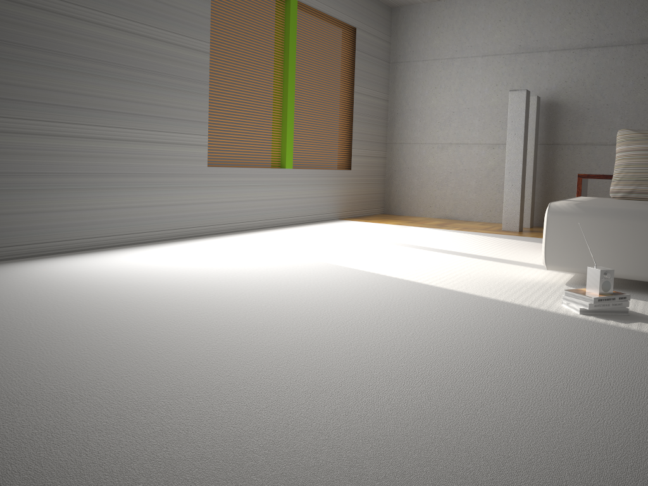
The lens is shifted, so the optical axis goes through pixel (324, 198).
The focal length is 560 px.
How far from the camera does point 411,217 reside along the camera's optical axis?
8209 millimetres

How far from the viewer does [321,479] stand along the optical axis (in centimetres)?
127

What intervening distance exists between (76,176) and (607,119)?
613 cm

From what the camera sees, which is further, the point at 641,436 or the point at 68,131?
the point at 68,131

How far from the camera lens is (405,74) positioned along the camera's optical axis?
8.41 metres

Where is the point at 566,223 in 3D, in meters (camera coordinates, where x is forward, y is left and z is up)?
(3.56, -1.54, -0.16)

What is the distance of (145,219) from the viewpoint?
4761mm

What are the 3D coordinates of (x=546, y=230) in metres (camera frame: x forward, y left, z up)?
(3.62, -1.44, -0.21)

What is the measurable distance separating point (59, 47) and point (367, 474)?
379 cm

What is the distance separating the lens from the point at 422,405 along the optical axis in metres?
1.69

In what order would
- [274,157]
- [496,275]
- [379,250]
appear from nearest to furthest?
1. [496,275]
2. [379,250]
3. [274,157]

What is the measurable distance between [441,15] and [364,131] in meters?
2.04

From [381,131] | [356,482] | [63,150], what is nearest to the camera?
[356,482]

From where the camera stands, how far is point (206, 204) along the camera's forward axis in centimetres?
537

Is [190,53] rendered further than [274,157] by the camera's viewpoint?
No

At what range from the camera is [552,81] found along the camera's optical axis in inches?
288

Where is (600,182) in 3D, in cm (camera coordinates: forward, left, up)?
(704, -348, 20)

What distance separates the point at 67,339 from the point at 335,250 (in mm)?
2754

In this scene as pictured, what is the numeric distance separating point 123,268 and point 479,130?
18.5 feet

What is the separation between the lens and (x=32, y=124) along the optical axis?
388 centimetres

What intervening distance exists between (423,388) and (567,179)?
243 inches

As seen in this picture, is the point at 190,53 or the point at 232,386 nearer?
the point at 232,386

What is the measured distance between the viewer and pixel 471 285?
3469mm
